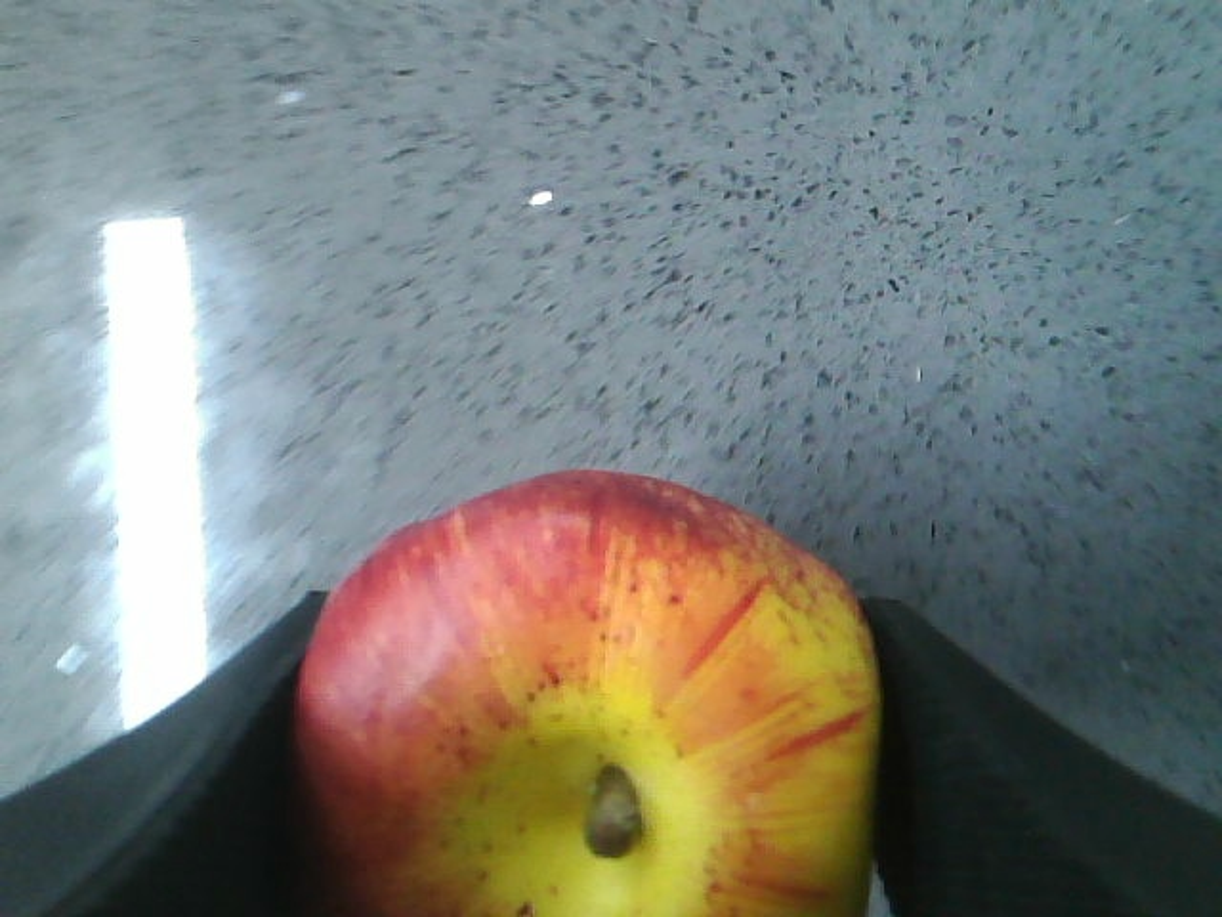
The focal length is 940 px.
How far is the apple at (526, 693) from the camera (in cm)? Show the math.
True size ≈ 5.9 cm
Edges: (298, 693), (879, 693)
Size in the image = 879 - 298 = 581 px
Depth = focal length · true size / size in the image = 940 · 5.9 / 581 = 9.5 cm
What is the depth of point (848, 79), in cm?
22.8
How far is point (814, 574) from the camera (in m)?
0.103
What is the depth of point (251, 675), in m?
0.094
